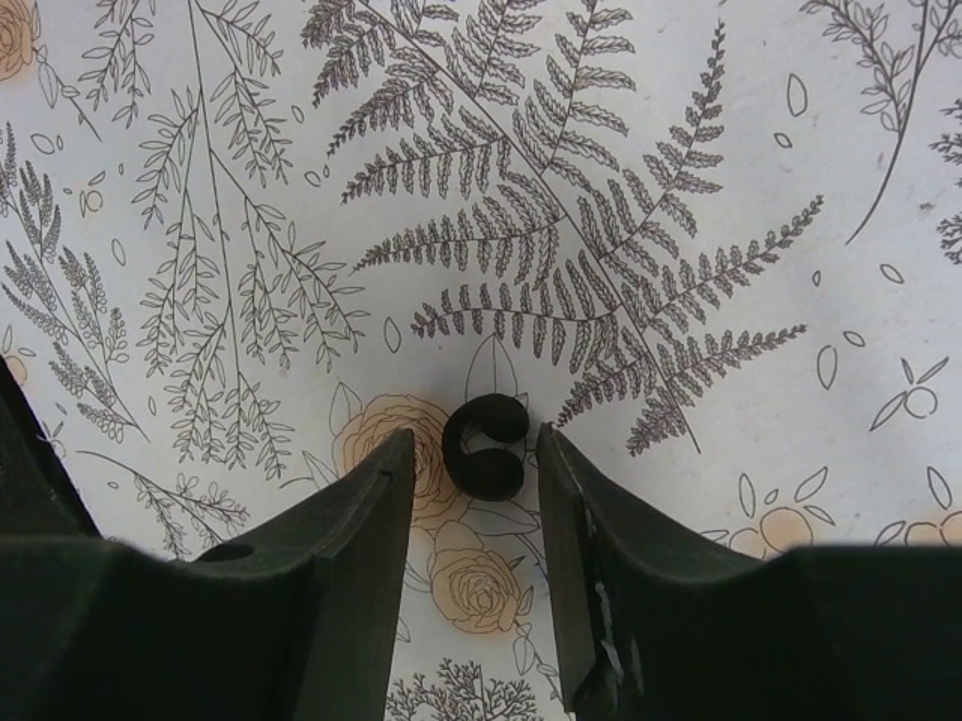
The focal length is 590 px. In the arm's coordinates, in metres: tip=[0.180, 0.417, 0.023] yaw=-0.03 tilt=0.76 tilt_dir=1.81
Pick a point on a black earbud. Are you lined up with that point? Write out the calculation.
Black earbud: pixel (489, 473)
Spot straight below the gripper: (482, 436)
Error right in the image ≈ 0.001 m
Error up in the image ≈ -0.010 m
Image right, in the arm's axes = (cos(yaw), sin(yaw)) = (cos(-0.03), sin(-0.03)) = (1.000, -0.030)
Image up, in the arm's axes = (-sin(yaw), cos(yaw)) = (0.030, 1.000)
Move = error right * image right + error up * image up = 0.001 * (1.000, -0.030) + (-0.010) * (0.030, 1.000) = (0.001, -0.010) m
Goal = tip + move = (0.180, 0.417) + (0.001, -0.010) = (0.181, 0.407) m
Distance to move = sqrt(0.001^2 + (-0.010)^2) = 0.010 m
Lined up (within 0.02 m)? 0.010 < 0.02, so yes
